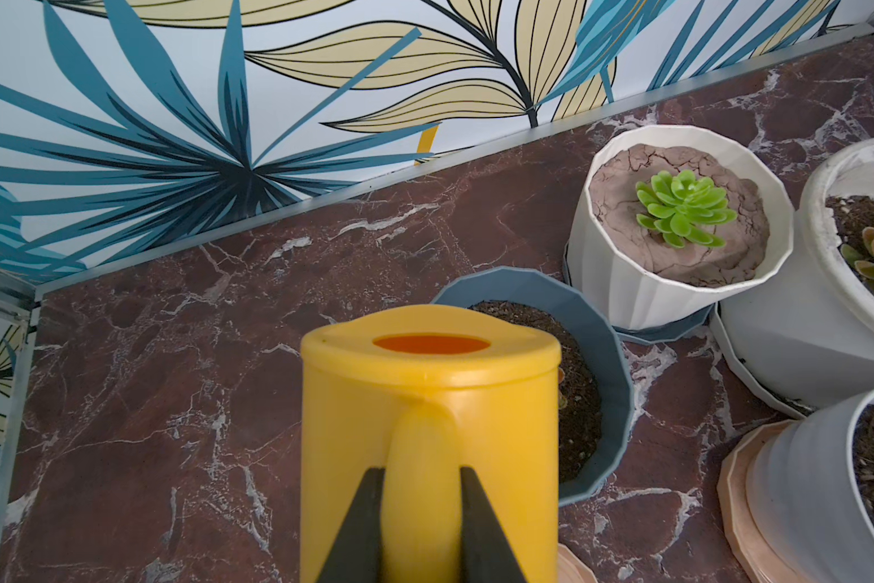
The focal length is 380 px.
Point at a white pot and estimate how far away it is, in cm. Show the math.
Pixel: (642, 300)
Endpoints: (632, 130), (708, 305)
Span in the image = sqrt((708 - 632)^2 + (305 - 130)^2) = 191 px
Real span: about 14.4 cm
Depth = focal length * real span / span in the image = 380 * 14.4 / 191 = 28.6 cm
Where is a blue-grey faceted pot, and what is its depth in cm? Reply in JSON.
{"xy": [521, 286], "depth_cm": 28.6}
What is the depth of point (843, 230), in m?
0.280
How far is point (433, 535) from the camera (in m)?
0.067
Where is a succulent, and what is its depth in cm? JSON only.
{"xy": [684, 201], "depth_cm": 27.7}
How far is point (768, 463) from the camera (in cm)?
26.9
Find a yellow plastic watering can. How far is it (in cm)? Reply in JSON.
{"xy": [386, 518], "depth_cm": 7.0}
